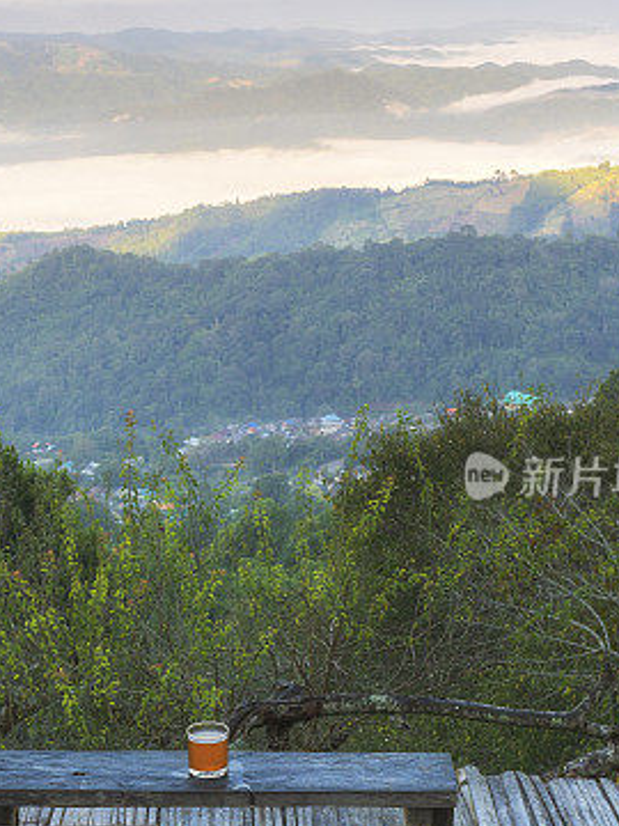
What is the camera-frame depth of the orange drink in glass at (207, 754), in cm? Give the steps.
Edges: (210, 722), (210, 780)
True size across the view ≈ 14.7 cm
Apparent size = 780 − 722 = 58 px
Focal length ≈ 1150 px
Depth = focal length × true size / apparent size = 1150 × 14.7 / 58 = 291.5 cm
